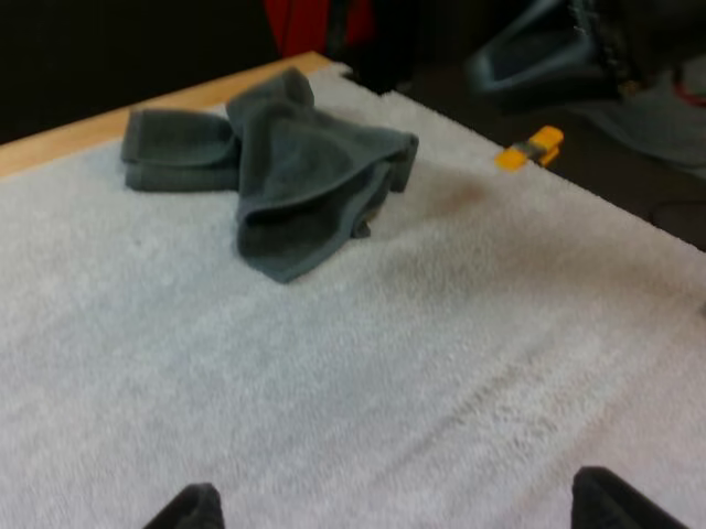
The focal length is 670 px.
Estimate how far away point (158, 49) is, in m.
0.813
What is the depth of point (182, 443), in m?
0.383
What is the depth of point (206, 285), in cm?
47.3
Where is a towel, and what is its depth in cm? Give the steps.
Pixel: (312, 173)
Edges: (172, 111), (366, 219)
Size in the image = sqrt((366 - 172)**2 + (219 - 111)**2) = 222 px
Actual size ~ 18.9 cm
Depth = focal length * actual size / size in the image = 670 * 18.9 / 222 = 57.0 cm
